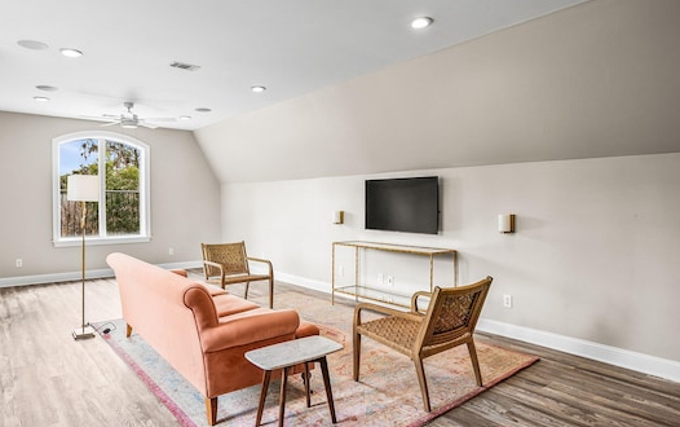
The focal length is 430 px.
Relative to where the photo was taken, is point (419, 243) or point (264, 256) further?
point (264, 256)

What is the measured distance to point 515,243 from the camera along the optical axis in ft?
13.7

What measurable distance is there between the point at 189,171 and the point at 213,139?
40.1 inches

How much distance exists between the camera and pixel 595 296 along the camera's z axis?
145 inches

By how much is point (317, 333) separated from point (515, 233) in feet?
7.42

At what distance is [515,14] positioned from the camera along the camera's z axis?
2871 mm

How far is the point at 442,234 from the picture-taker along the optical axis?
4.72m

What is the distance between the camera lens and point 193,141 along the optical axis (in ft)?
25.9

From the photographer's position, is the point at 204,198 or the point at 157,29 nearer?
the point at 157,29

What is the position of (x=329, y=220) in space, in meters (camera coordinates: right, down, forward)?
(-0.16, 0.10, 6.16)

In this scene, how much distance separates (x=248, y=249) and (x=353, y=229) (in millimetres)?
2712

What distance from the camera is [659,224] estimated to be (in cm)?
339

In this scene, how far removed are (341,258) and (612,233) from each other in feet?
10.8

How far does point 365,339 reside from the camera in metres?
4.07

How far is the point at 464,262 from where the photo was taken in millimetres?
4538

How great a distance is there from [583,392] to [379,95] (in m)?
3.06

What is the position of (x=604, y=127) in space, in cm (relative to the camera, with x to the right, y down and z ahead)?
(206, -67, 343)

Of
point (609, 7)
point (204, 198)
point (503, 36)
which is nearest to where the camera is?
point (609, 7)

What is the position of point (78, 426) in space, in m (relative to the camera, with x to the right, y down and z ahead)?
(-1.55, 1.26, 2.48)

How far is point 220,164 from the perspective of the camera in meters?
7.86

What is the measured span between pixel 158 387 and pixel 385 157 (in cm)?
337

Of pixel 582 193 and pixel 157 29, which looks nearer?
pixel 157 29

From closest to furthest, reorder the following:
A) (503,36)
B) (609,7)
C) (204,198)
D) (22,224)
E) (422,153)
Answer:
(609,7) → (503,36) → (422,153) → (22,224) → (204,198)
